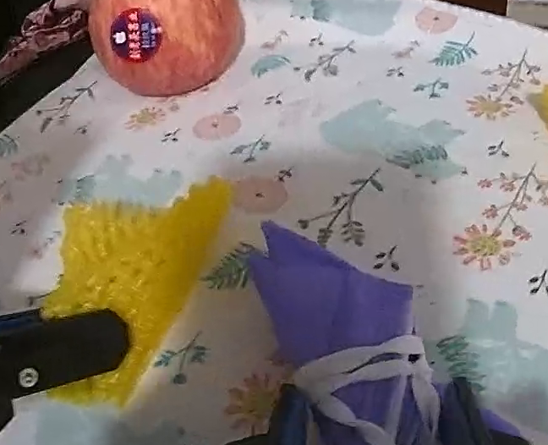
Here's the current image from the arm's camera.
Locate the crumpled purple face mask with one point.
[372, 365]
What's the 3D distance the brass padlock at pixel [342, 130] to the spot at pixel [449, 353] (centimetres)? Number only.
Brass padlock not visible
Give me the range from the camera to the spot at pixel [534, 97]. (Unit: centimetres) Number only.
21.6
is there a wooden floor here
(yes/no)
No
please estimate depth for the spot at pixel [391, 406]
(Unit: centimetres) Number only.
11.2
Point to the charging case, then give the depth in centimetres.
Not in view
